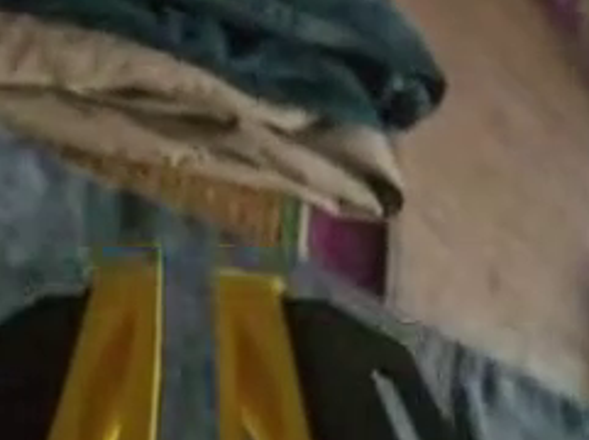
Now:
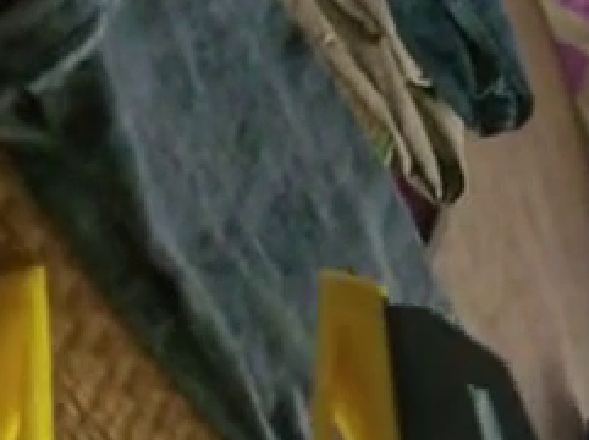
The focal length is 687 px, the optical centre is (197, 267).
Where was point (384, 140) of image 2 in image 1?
[292, 207]
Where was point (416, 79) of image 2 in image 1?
[300, 124]
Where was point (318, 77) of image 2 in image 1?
[174, 226]
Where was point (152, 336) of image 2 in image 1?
out of view
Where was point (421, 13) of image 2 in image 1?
[275, 59]
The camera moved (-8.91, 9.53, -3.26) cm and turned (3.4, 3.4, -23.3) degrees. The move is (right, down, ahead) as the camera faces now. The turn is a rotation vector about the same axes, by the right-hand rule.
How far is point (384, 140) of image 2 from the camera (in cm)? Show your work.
In image 1: (292, 207)
Lens distortion: too large to triangulate
Estimated depth ≈ 45.6 cm
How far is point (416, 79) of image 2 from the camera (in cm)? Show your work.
In image 1: (300, 124)
Lens distortion: too large to triangulate
Estimated depth ≈ 46.0 cm
